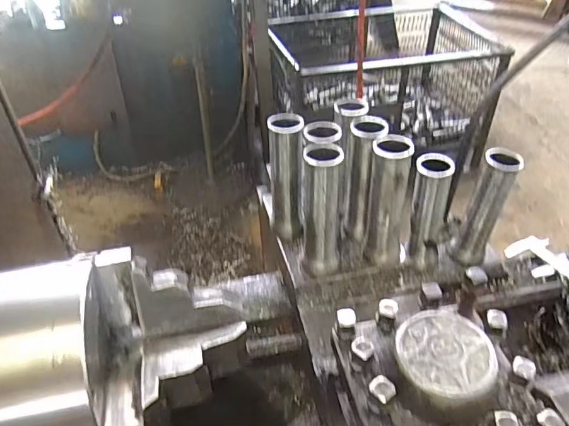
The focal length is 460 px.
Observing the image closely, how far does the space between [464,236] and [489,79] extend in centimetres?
170.2

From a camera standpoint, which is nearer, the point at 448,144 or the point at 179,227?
the point at 179,227

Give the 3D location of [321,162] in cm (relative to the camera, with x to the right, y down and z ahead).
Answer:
(4.6, -6.3, 57.0)

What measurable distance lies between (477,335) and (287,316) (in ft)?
1.126

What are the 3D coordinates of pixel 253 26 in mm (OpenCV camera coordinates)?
(-139, -831, 2060)

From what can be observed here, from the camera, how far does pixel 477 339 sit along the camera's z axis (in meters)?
0.394

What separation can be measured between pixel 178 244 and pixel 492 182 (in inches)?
60.52

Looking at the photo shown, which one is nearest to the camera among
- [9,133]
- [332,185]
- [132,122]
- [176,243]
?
[332,185]

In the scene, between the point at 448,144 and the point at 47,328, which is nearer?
the point at 47,328

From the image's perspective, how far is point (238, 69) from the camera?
2.177 m

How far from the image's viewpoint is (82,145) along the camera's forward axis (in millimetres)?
2339

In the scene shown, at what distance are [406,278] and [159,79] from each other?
1.920 m

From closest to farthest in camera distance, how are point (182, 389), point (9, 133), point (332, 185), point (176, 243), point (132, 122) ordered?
point (182, 389), point (332, 185), point (9, 133), point (176, 243), point (132, 122)

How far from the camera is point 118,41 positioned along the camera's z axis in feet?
7.052

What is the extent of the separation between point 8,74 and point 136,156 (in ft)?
2.183

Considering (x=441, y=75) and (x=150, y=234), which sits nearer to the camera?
(x=150, y=234)

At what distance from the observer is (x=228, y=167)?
7.629ft

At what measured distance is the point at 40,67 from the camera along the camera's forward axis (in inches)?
83.16

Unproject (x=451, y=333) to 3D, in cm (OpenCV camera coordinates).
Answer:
(14.5, 10.4, 40.0)

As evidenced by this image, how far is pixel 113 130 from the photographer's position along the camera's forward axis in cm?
234.7

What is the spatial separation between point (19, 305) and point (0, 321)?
0.063ft

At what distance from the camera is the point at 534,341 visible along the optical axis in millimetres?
762

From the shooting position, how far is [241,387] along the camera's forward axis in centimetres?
89.2
